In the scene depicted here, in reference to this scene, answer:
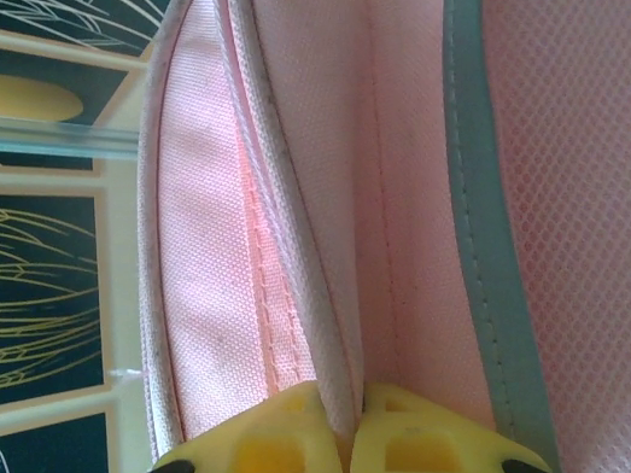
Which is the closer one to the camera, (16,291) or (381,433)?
(381,433)

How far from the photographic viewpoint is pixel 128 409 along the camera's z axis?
780 millimetres

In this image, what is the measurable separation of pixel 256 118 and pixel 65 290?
781mm

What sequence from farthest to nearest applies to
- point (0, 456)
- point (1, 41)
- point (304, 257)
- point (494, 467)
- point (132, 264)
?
1. point (132, 264)
2. point (0, 456)
3. point (1, 41)
4. point (304, 257)
5. point (494, 467)

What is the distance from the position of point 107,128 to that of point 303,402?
81.7 centimetres

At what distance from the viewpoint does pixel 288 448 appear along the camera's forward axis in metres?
0.070

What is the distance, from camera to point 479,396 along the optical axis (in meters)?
0.087

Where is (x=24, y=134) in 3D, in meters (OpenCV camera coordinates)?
(-0.441, -0.155, 0.734)

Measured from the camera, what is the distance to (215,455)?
0.214 feet

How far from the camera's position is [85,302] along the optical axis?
0.772 m

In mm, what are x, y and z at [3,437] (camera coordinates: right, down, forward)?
(-443, 285, 690)

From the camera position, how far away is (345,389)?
78 mm

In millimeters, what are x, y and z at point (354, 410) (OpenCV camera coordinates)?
(6, 27, 75)

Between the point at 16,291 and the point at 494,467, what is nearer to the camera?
the point at 494,467

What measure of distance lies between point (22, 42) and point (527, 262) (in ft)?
1.959

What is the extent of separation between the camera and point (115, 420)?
2.520 ft

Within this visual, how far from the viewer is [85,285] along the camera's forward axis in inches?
30.52

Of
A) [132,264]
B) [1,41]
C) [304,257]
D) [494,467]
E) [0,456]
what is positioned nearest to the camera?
[494,467]

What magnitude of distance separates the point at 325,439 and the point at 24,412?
800 mm

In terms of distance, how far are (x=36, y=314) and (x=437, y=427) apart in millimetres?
800

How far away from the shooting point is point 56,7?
0.465 meters

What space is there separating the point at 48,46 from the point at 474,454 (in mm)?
613

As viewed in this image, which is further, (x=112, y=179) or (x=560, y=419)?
(x=112, y=179)
